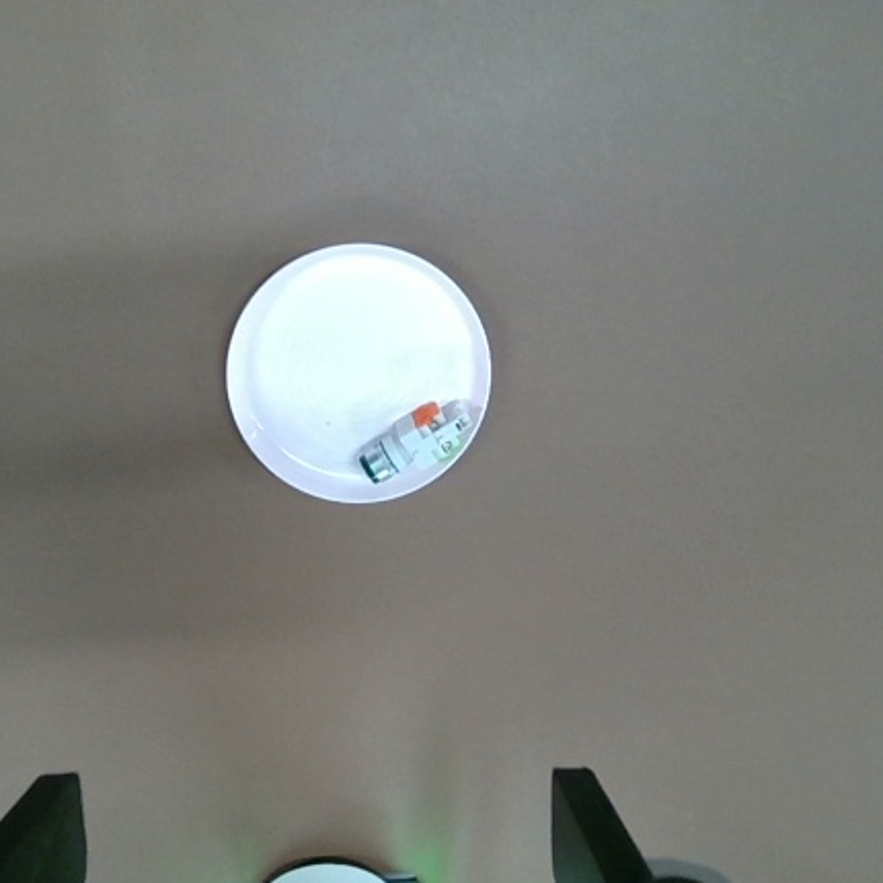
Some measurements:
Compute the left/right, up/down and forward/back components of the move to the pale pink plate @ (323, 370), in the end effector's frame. 1.8 centimeters to the left, 10.1 centimeters up, 41.5 centimeters forward
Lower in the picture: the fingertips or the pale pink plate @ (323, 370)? the fingertips
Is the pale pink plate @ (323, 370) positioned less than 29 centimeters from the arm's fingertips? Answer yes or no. no
